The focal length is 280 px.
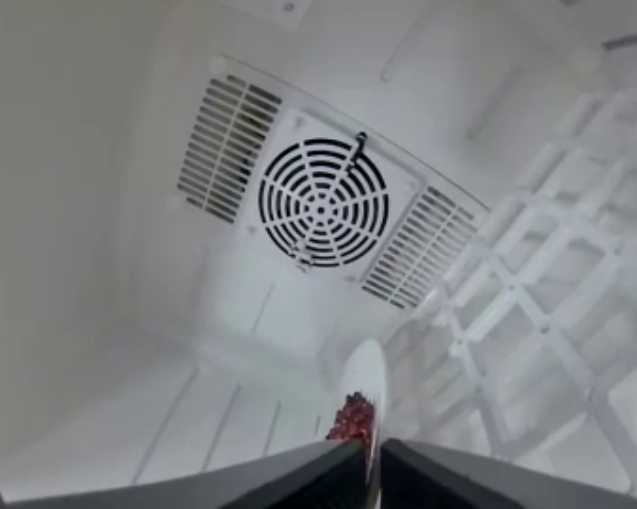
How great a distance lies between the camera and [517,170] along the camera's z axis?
0.469ft

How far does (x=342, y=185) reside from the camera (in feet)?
0.542

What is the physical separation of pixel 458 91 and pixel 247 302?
0.193 metres

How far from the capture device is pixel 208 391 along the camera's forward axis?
21.7 centimetres

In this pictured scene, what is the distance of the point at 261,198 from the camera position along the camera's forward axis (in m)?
0.180

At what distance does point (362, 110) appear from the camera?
5.90 inches

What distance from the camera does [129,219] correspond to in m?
0.197

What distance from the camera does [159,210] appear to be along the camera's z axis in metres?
0.194

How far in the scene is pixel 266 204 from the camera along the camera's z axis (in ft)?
0.591

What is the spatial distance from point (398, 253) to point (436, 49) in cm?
11.9

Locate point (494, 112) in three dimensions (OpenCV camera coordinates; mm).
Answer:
(92, -82, 135)

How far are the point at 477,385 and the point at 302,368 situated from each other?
165mm

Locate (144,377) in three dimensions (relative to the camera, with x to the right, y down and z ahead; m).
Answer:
(-0.141, 0.091, 0.202)

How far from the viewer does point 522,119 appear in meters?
0.132

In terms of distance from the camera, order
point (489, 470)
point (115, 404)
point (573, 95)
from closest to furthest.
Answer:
point (489, 470)
point (573, 95)
point (115, 404)

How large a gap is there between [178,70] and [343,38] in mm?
95

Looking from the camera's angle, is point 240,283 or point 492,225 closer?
point 492,225

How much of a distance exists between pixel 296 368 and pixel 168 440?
0.377 feet

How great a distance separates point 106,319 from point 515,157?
322 millimetres

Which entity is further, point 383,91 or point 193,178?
point 193,178

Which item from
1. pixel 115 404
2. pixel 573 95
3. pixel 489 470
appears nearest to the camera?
pixel 489 470

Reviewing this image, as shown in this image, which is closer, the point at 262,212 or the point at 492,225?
the point at 492,225

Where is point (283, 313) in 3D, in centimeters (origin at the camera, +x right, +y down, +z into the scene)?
(-2.7, 4.4, 21.3)
